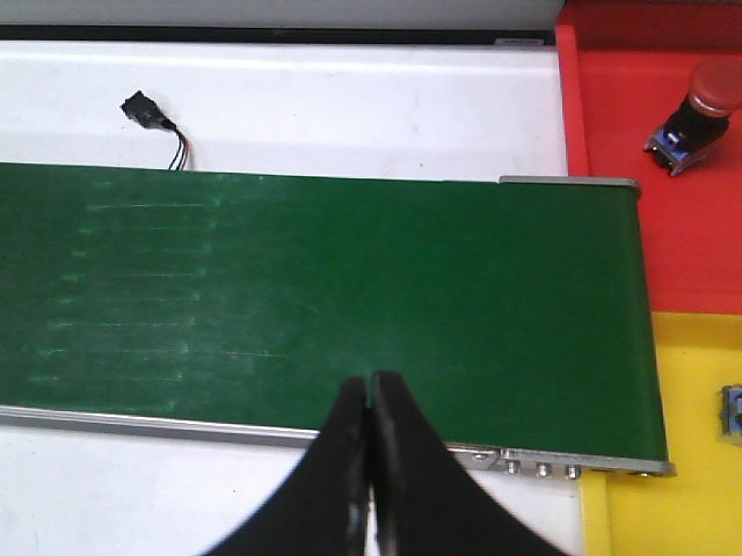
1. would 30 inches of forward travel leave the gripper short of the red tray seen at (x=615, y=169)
no
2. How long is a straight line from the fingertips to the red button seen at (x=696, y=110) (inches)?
13 inches
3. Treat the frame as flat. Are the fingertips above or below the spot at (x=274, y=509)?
above
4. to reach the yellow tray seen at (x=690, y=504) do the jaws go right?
yes
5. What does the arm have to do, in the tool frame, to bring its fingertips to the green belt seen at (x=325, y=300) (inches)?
1 inch left, 2 inches down, 7 inches forward
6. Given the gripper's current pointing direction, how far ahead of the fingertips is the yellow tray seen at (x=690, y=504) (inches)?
6 inches
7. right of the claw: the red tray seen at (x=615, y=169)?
yes
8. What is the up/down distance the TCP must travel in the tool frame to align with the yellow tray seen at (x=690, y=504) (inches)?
6 inches down
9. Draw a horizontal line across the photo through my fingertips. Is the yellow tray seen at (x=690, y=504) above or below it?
below
